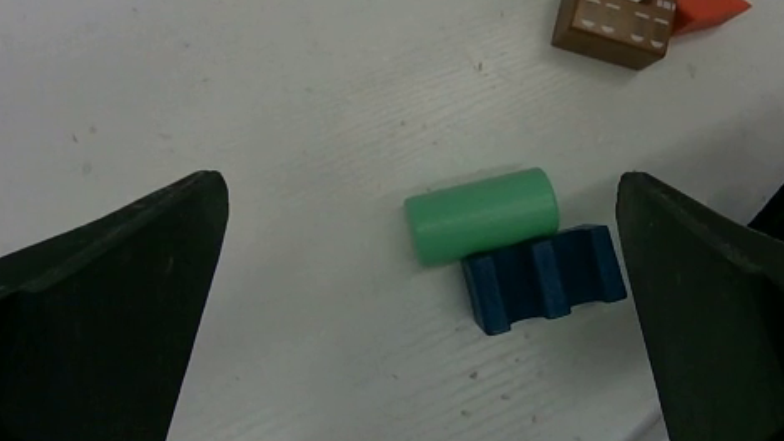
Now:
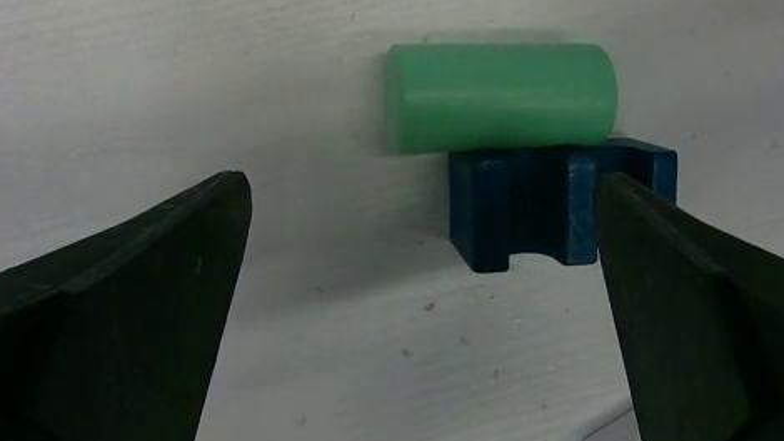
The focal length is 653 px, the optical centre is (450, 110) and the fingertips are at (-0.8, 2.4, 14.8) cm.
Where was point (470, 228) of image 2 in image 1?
[478, 306]
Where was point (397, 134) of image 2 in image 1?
[419, 255]
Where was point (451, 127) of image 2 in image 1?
[452, 243]
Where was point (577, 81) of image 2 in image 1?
[526, 195]
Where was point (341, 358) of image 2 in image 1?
[420, 424]
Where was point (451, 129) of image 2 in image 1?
[453, 244]
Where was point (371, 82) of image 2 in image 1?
[399, 227]
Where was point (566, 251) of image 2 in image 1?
[547, 310]
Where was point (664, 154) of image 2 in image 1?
[599, 229]
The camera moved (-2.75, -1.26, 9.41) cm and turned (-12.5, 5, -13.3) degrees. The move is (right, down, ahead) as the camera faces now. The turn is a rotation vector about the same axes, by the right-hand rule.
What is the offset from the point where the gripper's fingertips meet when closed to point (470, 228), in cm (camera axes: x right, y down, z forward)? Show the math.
In image 1: (478, 306)
Lens distortion: small
Without the rotation = (478, 306) rotated by (12.5, -5, 13.3) degrees = (393, 154)
Parallax in x = 393 - 470 = -77 px
Pixels from centre = 393 - 450 = -57 px
Depth = (focal length · move right - pixels from centre · move ahead) / parallax = (653 · (-2.75) - (-57) · 9.41) / (-77) = (-1795.75 - (-536.37)) / (-77) = -1259.38 / (-77) = 16.4 cm
Right of the camera = (x - centre x) · depth / focal length = (470 - 450) · 16.4 / 653 = 0.5 cm
Down from the camera = (y - centre y) · depth / focal length = (228 - 110) · 16.4 / 653 = 3.0 cm
Offset = (right, down, depth) - fingertips = (0.5, 3.0, 16.4) - (-0.8, 2.4, 14.8) = (1.3, 0.6, 1.6) cm
Would the fingertips close on that exact spot? maybe
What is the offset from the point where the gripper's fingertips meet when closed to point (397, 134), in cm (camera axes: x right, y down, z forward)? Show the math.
In image 1: (419, 255)
Lens distortion: small
Without the rotation = (419, 255) rotated by (12.5, -5, 13.3) degrees = (347, 95)
Parallax in x = 347 - 397 = -50 px
Pixels from centre = 347 - 450 = -103 px
Depth = (focal length · move right - pixels from centre · move ahead) / parallax = (653 · (-2.75) - (-103) · 9.41) / (-50) = (-1795.75 - (-969.23)) / (-50) = -826.52 / (-50) = 16.5 cm
Right of the camera = (x - centre x) · depth / focal length = (397 - 450) · 16.5 / 653 = -1.3 cm
Down from the camera = (y - centre y) · depth / focal length = (134 - 110) · 16.5 / 653 = 0.6 cm
Offset = (right, down, depth) - fingertips = (-1.3, 0.6, 16.5) - (-0.8, 2.4, 14.8) = (-0.5, -1.8, 1.7) cm
Would the fingertips close on that exact spot? no
